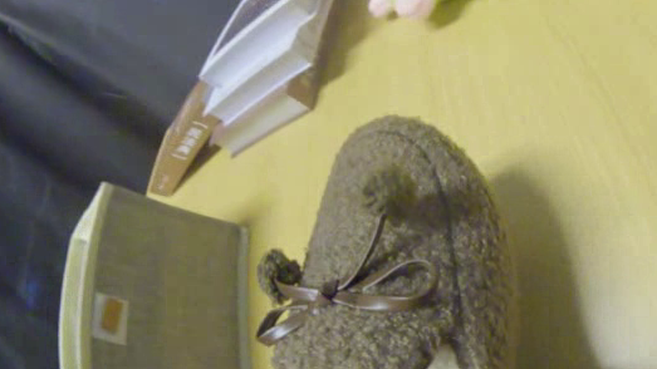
Input: Using depth, how far is the point at (287, 186) from the point at (367, 10)?
A) 45.0 inches
B) 5.8 inches
C) 22.8 inches
D) 11.5 inches
Output: D) 11.5 inches
Input: What distance is the point at (650, 328) from the camera at?
A) 5.7 inches
B) 2.9 inches
C) 4.1 inches
Output: A) 5.7 inches
Input: distance camera the point at (287, 186)
A) 8.8 inches
B) 33.6 inches
C) 65.5 inches
D) 17.2 inches
Output: D) 17.2 inches
Input: distance camera the point at (367, 10)
A) 20.5 inches
B) 29.0 inches
Output: A) 20.5 inches
